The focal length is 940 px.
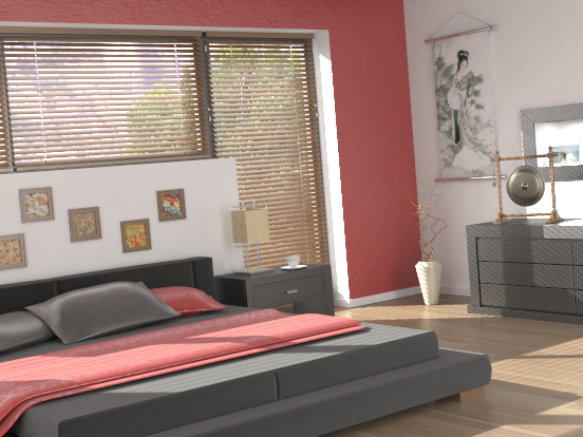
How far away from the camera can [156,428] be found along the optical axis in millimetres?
3408

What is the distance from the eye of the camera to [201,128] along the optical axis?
257 inches

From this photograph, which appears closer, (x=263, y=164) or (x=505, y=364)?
(x=505, y=364)

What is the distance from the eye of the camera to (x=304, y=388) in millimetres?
3824

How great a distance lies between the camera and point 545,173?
21.4 ft

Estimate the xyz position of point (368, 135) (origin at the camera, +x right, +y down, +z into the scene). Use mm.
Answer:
(591, -641, 7249)

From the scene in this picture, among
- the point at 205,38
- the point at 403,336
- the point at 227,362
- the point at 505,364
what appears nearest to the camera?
the point at 227,362

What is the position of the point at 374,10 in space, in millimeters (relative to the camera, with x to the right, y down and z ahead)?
(644, -1622, 7294)

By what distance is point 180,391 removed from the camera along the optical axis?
3498 millimetres

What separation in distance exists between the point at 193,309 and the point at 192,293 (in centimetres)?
14

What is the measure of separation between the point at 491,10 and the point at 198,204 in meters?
2.57

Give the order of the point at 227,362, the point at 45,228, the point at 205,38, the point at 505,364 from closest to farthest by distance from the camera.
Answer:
the point at 227,362 → the point at 505,364 → the point at 45,228 → the point at 205,38

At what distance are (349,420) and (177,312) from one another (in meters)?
1.67

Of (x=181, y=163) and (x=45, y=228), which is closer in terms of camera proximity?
(x=45, y=228)

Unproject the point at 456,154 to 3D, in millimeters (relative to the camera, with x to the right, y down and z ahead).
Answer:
(1261, -488, 7167)

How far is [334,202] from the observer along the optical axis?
282 inches

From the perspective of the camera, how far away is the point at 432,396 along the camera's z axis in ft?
13.3

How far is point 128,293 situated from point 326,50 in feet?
9.30

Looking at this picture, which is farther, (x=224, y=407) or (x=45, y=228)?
(x=45, y=228)

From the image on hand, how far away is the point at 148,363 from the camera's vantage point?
12.5 ft

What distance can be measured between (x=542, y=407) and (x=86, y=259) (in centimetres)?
294

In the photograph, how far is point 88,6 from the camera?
19.2 feet

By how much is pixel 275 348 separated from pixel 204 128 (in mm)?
2725
